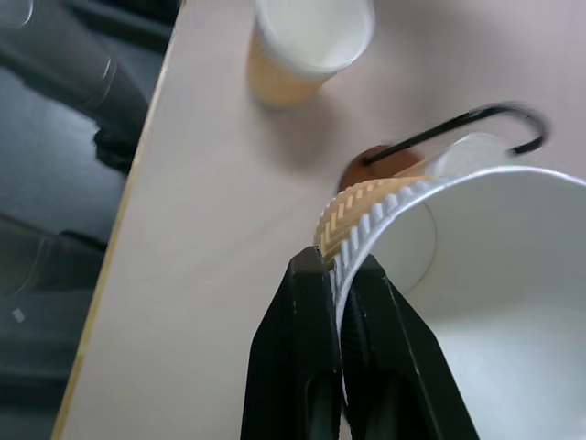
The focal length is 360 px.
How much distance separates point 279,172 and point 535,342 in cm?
21.2

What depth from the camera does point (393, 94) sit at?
12.95 inches

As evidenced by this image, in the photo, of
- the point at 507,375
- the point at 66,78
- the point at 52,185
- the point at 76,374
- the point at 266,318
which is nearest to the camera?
the point at 266,318

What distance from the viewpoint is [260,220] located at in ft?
0.935

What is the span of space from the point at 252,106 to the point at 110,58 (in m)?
0.274

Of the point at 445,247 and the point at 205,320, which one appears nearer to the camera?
the point at 445,247

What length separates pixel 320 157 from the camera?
303mm

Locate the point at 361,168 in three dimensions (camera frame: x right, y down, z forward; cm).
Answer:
(6.1, -4.4, 30.4)

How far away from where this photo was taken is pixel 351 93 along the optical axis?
31.5cm

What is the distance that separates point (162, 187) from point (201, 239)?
4.8 cm

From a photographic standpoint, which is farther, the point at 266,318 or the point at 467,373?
the point at 467,373

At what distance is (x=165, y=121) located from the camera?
0.265m

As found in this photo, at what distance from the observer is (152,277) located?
10.18 inches

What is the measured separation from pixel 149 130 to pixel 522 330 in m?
0.250

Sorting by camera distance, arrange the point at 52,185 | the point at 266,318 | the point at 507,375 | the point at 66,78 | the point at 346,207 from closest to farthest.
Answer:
the point at 266,318, the point at 346,207, the point at 507,375, the point at 66,78, the point at 52,185

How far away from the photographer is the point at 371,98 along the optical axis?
32.1cm

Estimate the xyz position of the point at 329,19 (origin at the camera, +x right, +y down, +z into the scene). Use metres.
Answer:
(0.028, -0.137, 0.245)

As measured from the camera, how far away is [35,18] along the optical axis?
0.338 meters

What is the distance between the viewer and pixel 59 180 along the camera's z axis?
912mm

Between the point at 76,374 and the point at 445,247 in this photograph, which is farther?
the point at 76,374

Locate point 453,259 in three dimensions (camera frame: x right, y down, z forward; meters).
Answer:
(0.062, 0.015, 0.135)

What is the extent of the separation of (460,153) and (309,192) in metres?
0.117

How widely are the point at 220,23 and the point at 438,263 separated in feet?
0.815
